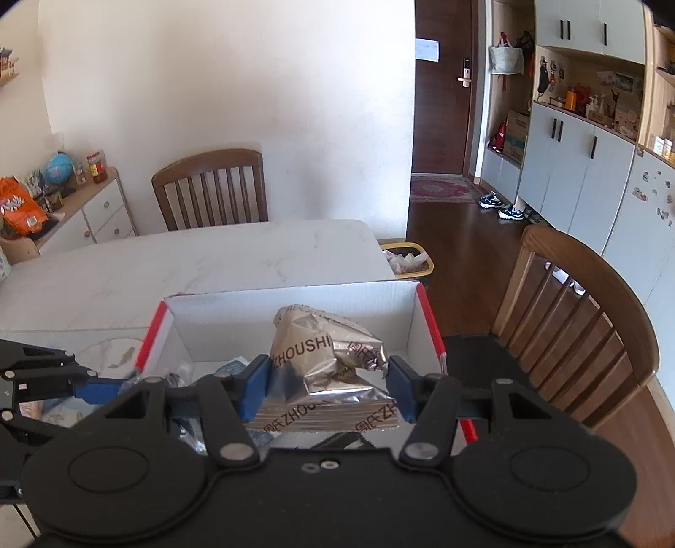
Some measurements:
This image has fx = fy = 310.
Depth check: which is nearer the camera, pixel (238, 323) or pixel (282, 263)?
Pixel (238, 323) is closest.

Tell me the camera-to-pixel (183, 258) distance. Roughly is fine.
0.56 m from the camera.

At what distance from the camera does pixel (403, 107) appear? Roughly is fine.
The camera is 1.04 m from pixel (403, 107).

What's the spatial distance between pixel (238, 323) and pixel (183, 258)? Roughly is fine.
I'd say 0.31 m.

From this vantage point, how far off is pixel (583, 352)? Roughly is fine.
The depth is 1.10 m.

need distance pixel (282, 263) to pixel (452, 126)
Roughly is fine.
Somewhere around 2.74 m.

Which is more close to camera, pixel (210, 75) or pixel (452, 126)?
It's pixel (210, 75).

